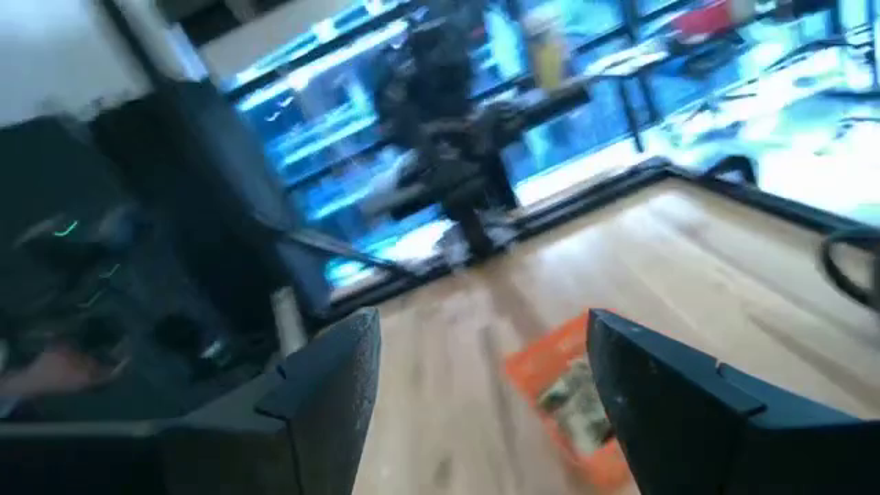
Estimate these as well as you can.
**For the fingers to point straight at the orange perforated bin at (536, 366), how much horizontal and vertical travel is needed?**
Right 84 mm, down 217 mm

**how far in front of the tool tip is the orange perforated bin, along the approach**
~288 mm

